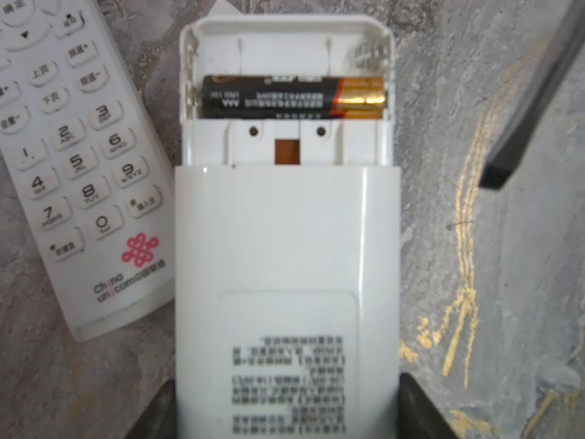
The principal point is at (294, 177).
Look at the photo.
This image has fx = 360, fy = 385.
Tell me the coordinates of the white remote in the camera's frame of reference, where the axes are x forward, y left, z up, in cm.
12.1, 6.5, 0.7

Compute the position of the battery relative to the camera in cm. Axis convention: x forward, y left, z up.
8.7, 0.9, 2.1

